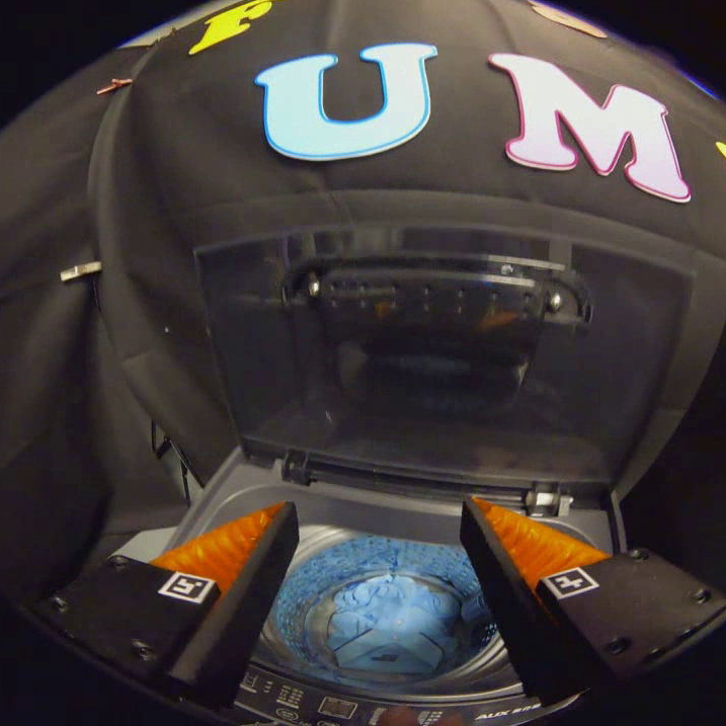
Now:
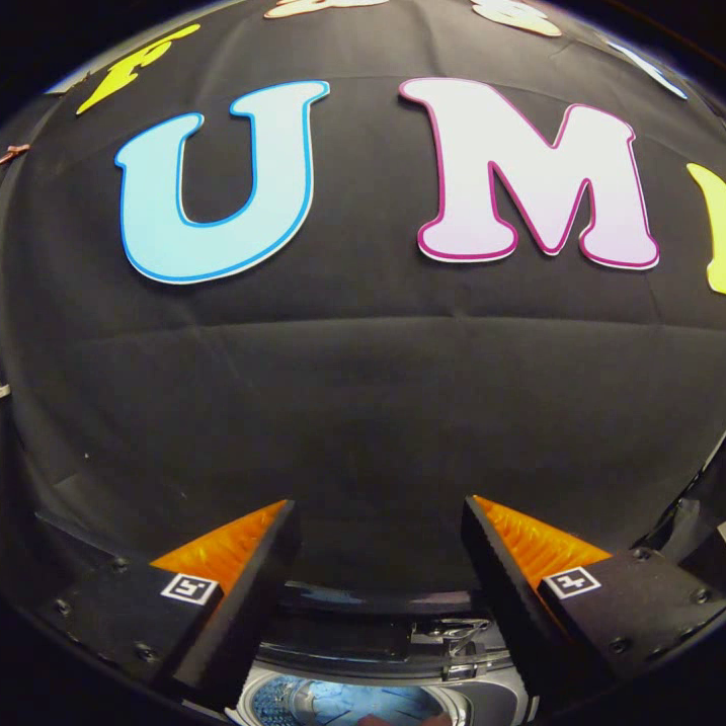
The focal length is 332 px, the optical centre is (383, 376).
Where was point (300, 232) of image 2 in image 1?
[421, 133]
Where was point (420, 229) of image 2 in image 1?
[507, 142]
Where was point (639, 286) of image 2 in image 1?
[676, 213]
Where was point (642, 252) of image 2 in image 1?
[676, 189]
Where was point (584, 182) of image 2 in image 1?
[627, 133]
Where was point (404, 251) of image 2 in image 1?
[496, 154]
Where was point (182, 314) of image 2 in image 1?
[314, 182]
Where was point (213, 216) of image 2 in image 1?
[350, 117]
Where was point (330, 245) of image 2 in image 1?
[443, 144]
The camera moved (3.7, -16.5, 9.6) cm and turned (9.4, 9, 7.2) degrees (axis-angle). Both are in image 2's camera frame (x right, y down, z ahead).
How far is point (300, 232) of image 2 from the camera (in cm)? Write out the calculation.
Same point in image 1: (421, 133)
Lens distortion: too large to triangulate
Depth by eye ≈ 32.3 cm
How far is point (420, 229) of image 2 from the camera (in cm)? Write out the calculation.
Same point in image 1: (507, 142)
Lens distortion: too large to triangulate
Depth by eye ≈ 32.2 cm
